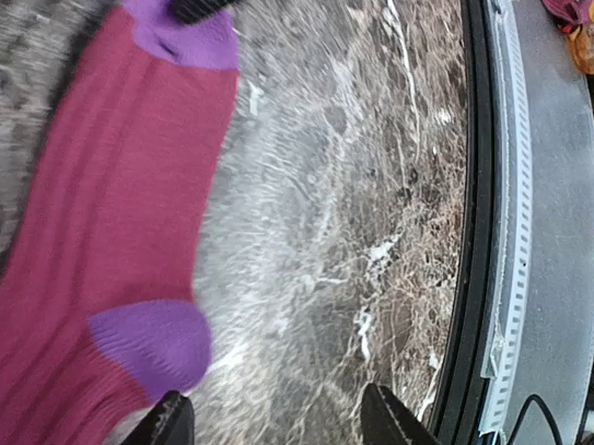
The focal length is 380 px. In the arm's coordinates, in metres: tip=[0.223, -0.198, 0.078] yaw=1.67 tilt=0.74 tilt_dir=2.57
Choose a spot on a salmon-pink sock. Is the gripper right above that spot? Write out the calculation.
Salmon-pink sock: pixel (93, 327)
Spot straight below the gripper: (201, 354)
Gap right in the image ≈ -0.045 m
Gap up in the image ≈ 0.015 m
Image right, in the arm's axes = (cos(yaw), sin(yaw)) = (cos(1.67), sin(1.67)) = (-0.099, 0.995)
Image up, in the arm's axes = (-sin(yaw), cos(yaw)) = (-0.995, -0.099)
Move = gap right × image right + gap up × image up = -0.045 × (-0.099, 0.995) + 0.015 × (-0.995, -0.099) = (-0.010, -0.046) m
Goal = tip + move = (0.223, -0.198) + (-0.010, -0.046) = (0.213, -0.244) m
Distance to move = √((-0.010)² + (-0.046)²) = 0.047 m
Lined up (within 0.02 m)? 0.047 ≥ 0.02, so no
